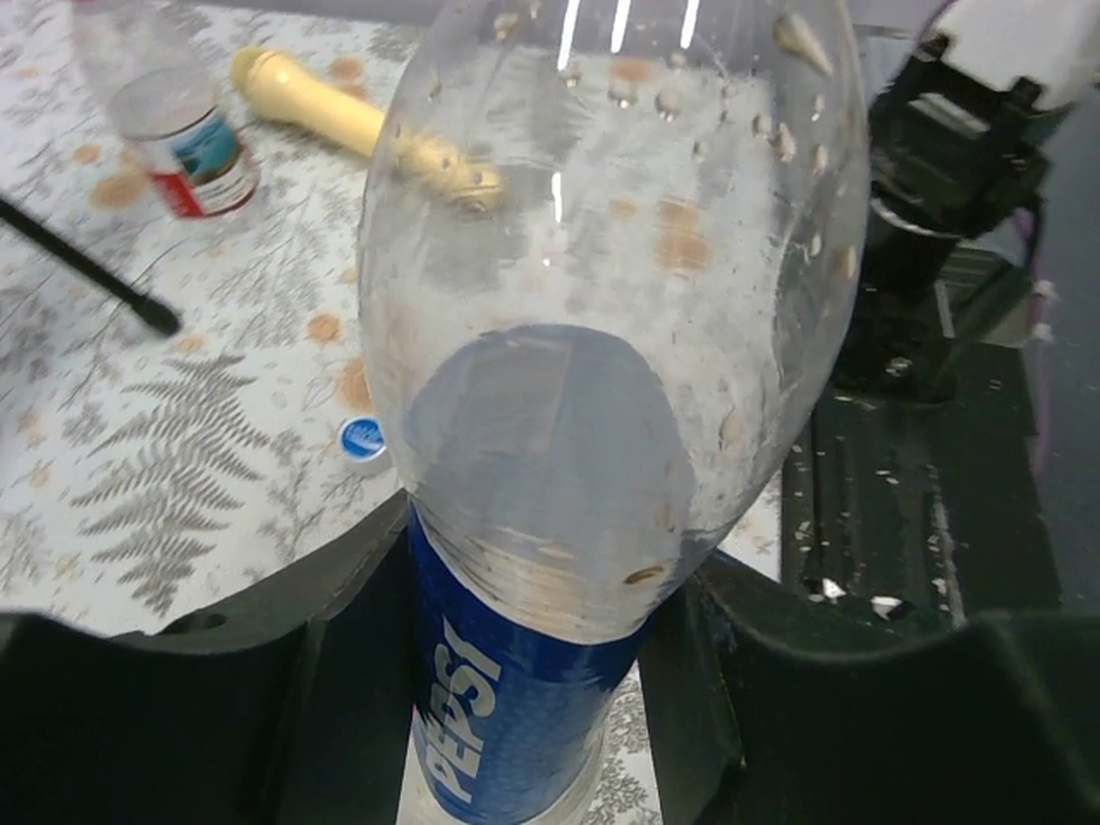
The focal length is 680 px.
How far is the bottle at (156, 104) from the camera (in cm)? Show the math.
Physical size ~ 6.0 cm
Edges: (116, 130), (205, 73)
Size in pixels = sqrt((205 - 116)**2 + (130 - 73)**2) = 106 px
Distance = focal length * physical size / size in pixels = 680 * 6.0 / 106 = 38.5 cm
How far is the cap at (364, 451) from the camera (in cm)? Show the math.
Physical size ~ 3.3 cm
Edges: (353, 418), (372, 475)
Size in pixels = sqrt((372 - 353)**2 + (475 - 418)**2) = 60 px
Distance = focal length * physical size / size in pixels = 680 * 3.3 / 60 = 37.4 cm
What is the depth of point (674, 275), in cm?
6.4
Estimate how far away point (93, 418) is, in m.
0.383
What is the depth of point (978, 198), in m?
0.331
